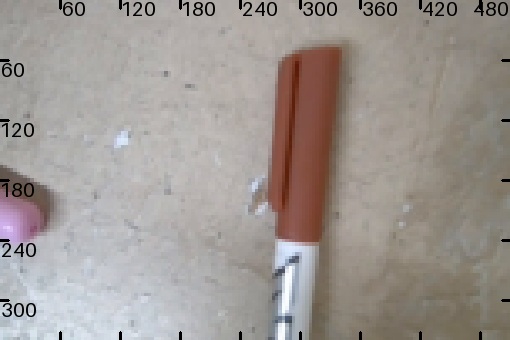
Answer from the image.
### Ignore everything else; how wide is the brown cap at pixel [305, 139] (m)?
Approx. 0.014 m.

